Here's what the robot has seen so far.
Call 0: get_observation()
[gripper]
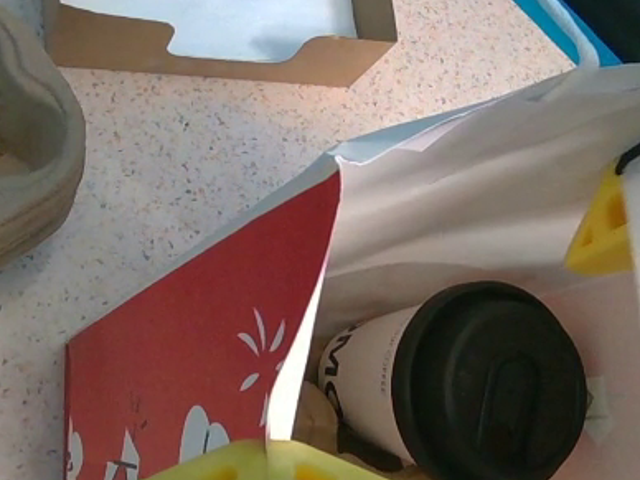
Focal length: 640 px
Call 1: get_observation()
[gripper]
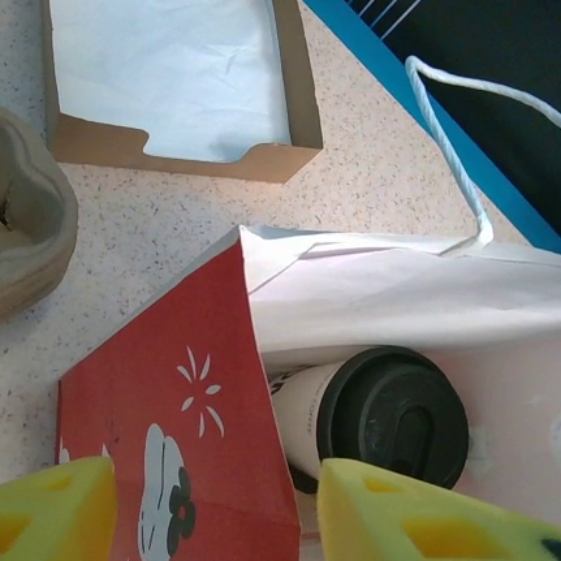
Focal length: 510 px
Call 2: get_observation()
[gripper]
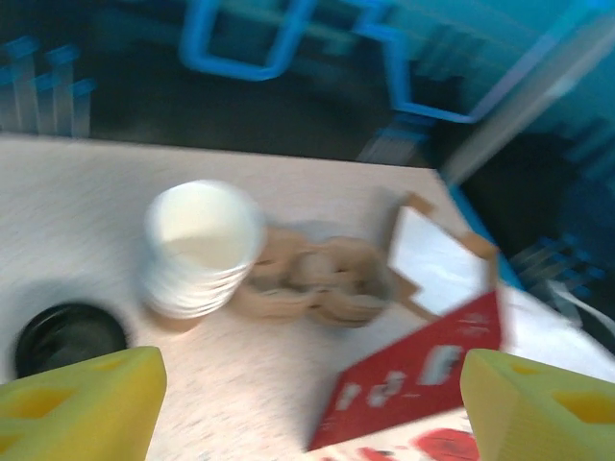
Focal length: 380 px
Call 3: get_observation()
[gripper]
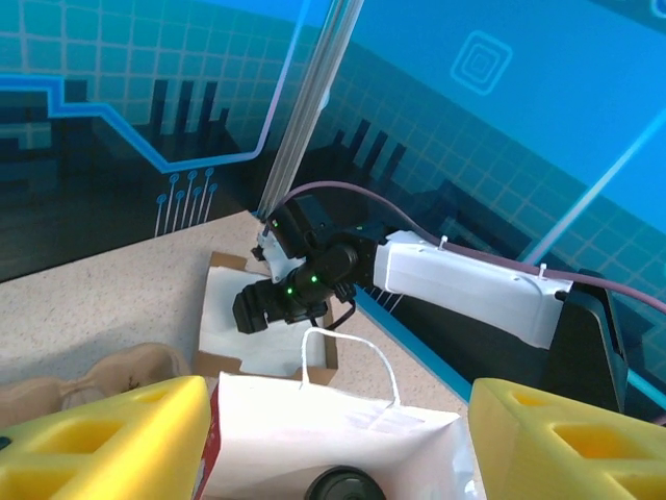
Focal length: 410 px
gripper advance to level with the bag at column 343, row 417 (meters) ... 0.173
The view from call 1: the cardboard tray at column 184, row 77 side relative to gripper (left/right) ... left
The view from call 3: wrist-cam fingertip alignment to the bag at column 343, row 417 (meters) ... 0.005 to the right, then 0.209 down
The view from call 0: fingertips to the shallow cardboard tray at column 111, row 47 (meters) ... 0.307
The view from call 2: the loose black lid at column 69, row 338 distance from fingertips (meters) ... 0.324
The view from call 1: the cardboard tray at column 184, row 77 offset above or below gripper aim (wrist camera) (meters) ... 0.045 up
